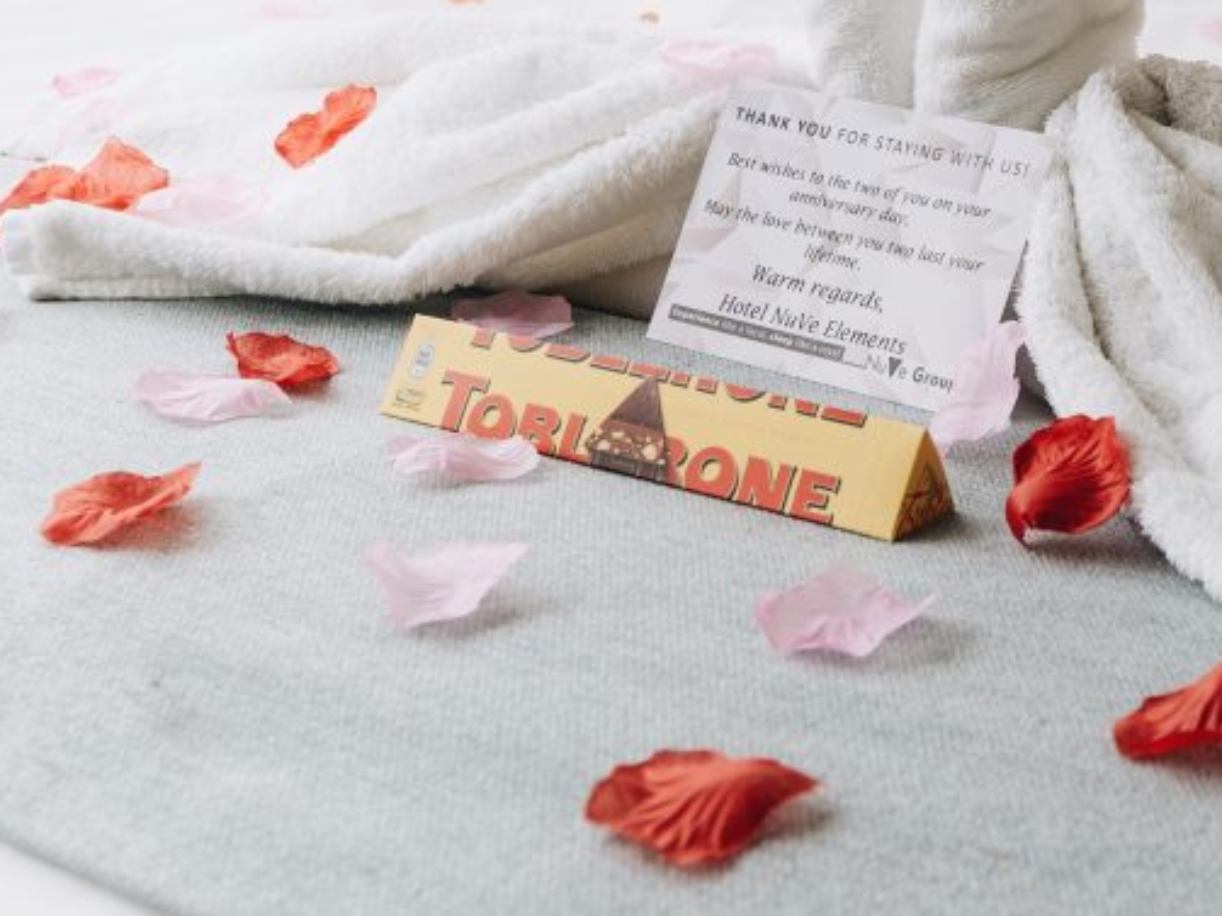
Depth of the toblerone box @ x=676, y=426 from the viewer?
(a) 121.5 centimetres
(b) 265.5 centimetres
a
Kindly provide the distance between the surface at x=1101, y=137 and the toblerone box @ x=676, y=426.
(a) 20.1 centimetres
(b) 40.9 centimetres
a
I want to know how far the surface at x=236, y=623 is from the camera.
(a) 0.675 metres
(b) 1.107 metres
b
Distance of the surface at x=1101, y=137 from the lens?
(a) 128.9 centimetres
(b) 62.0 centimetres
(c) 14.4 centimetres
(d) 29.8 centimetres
a
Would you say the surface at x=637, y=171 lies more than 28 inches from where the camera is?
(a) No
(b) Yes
b
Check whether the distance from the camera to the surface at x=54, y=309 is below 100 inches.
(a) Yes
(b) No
a
